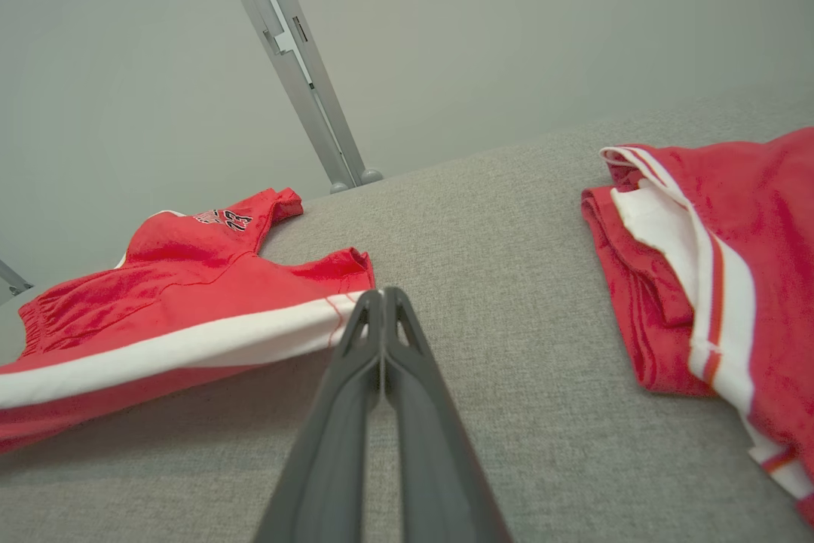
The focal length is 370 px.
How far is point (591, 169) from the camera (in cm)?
24.7
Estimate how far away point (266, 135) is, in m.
0.67
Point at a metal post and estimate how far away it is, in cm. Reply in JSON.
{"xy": [310, 91], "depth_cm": 61.7}
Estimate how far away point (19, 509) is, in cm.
20.0
